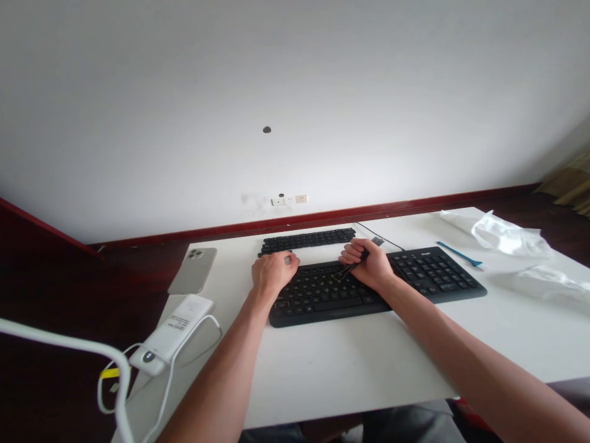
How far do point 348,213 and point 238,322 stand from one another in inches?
53.46

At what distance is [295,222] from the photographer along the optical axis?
5.253 ft

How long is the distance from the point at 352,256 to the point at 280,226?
4.107ft

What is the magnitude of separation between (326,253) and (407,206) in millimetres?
1360

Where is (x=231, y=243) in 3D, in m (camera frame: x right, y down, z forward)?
(-0.190, 0.086, 0.557)

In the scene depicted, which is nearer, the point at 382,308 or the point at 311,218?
the point at 382,308

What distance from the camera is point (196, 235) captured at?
5.431ft

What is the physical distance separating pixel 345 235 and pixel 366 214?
1106 mm

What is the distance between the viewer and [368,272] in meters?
0.384

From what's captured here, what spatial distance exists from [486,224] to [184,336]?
0.775 m

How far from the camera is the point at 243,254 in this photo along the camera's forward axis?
514mm

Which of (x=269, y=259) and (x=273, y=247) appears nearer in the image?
(x=269, y=259)

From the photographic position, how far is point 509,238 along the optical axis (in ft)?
1.635

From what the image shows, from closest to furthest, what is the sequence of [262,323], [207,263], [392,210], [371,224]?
[262,323]
[207,263]
[371,224]
[392,210]

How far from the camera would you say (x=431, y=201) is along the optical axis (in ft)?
5.063

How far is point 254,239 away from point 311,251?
0.176 meters

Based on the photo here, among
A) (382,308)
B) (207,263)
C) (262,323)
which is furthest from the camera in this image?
(207,263)

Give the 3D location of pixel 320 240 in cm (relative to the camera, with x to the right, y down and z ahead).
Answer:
(6.9, 7.0, 53.4)

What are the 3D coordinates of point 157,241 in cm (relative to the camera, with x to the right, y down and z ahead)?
(-125.4, 24.4, 167.7)

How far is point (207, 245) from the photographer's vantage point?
557 millimetres

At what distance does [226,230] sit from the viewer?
1.597 m

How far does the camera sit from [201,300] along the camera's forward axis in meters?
0.391

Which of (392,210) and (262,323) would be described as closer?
(262,323)
